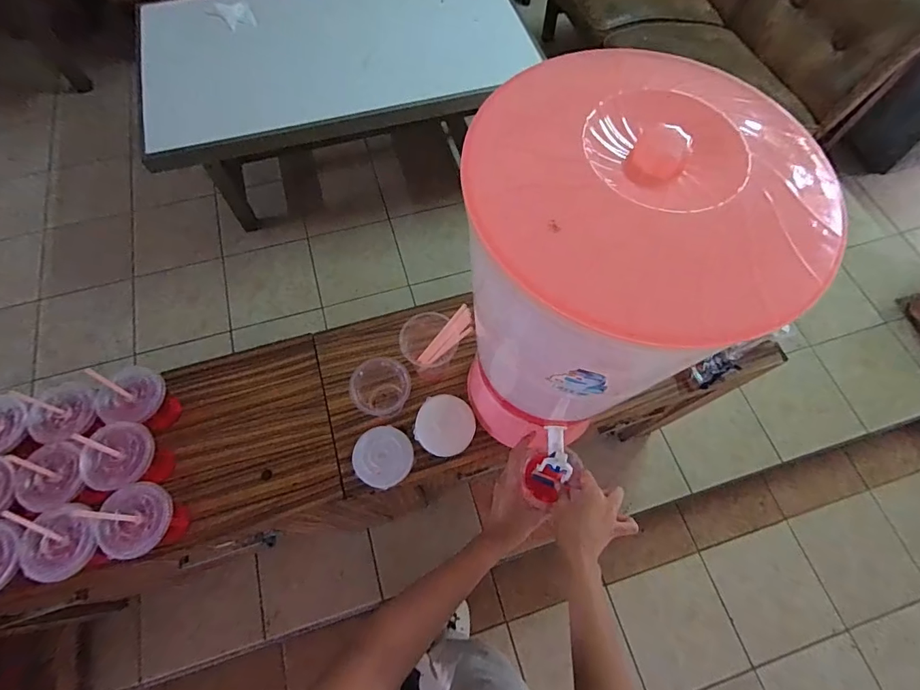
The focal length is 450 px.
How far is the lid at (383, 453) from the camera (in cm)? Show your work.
Opposite edges: (383, 425), (383, 490)
Real size ~ 10.1 cm
Apparent size = 490 - 425 = 65 px
Distance = focal length * real size / apparent size = 450 * 10.1 / 65 = 69.9 cm
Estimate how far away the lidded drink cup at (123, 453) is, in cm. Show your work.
Opposite edges: (79, 456), (155, 455)
Real size ~ 11.1 cm
Apparent size = sqrt((155 - 79)**2 + (456 - 455)**2) = 76 px
Distance = focal length * real size / apparent size = 450 * 11.1 / 76 = 65.7 cm
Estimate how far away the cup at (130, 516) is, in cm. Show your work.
Opposite edges: (95, 540), (173, 502)
Real size ~ 12.2 cm
Apparent size = sqrt((173 - 95)**2 + (540 - 502)**2) = 87 px
Distance = focal length * real size / apparent size = 450 * 12.2 / 87 = 63.1 cm
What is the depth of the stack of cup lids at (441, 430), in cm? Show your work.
Opposite edges: (445, 394), (445, 457)
Real size ~ 10.5 cm
Apparent size = 457 - 394 = 63 px
Distance = focal length * real size / apparent size = 450 * 10.5 / 63 = 75.0 cm
